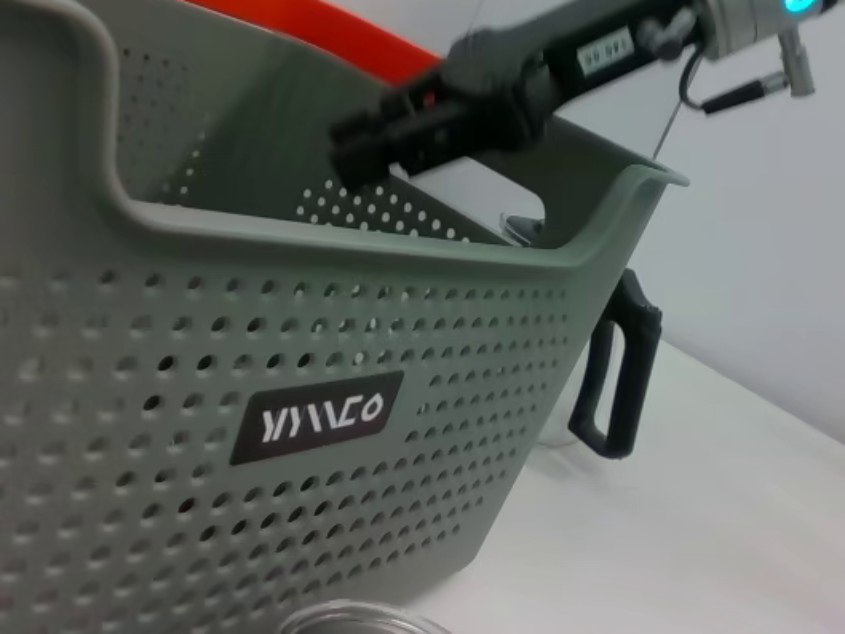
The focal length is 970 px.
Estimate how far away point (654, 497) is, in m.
0.596
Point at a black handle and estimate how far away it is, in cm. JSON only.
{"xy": [630, 310], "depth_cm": 55.3}
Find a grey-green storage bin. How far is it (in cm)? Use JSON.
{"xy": [179, 281], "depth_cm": 21.4}
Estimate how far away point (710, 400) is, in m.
0.849
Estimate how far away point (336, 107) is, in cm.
50.8
